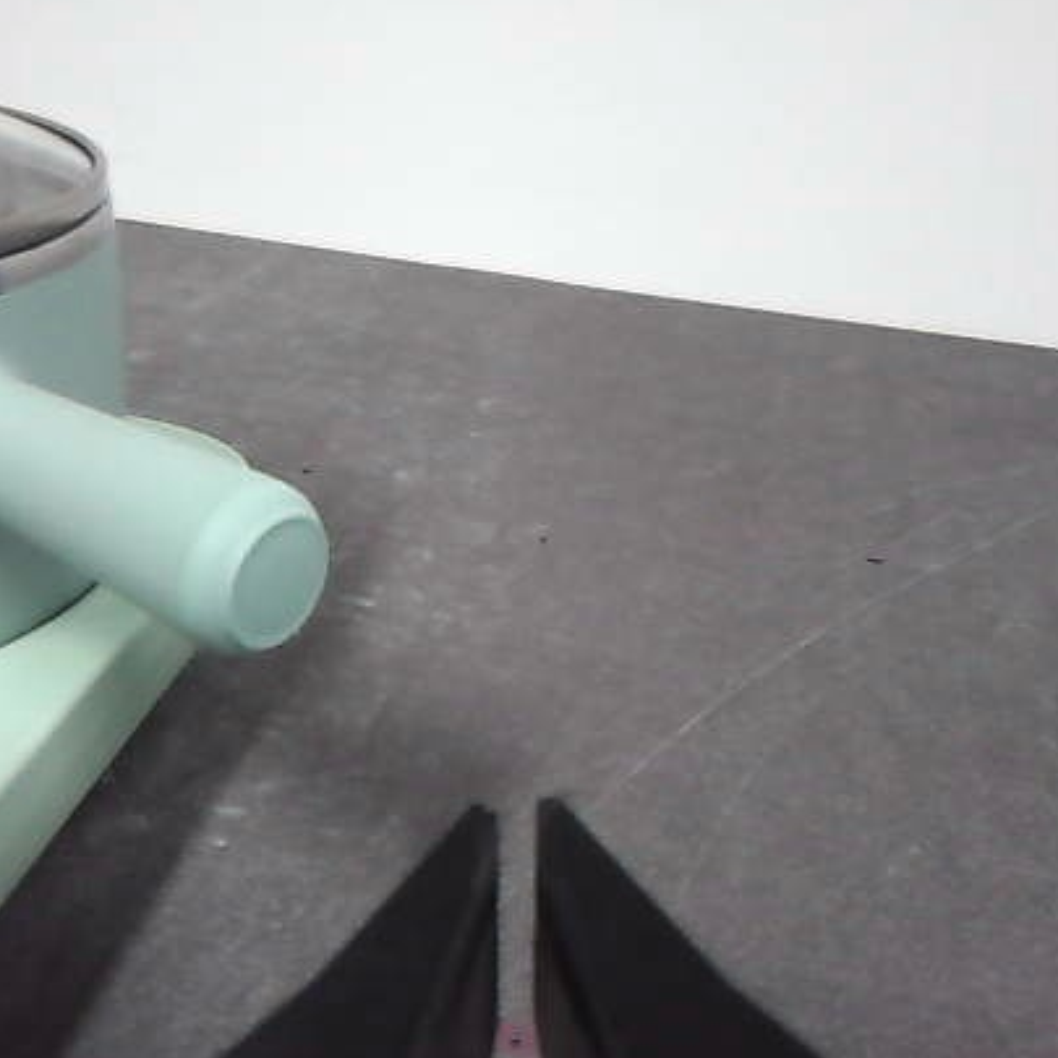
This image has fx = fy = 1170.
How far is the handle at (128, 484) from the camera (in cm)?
20.8
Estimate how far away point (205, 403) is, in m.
0.53
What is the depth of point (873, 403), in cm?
59.5
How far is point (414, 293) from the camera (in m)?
0.68
